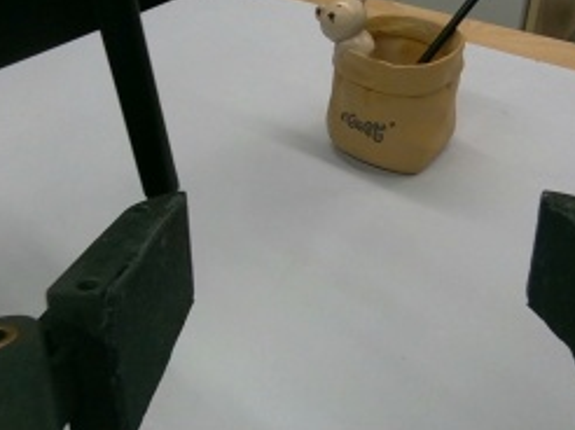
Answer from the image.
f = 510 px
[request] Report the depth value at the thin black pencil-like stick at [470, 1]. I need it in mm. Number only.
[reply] 296
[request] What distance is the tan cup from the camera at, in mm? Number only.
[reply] 293
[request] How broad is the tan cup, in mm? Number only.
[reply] 73
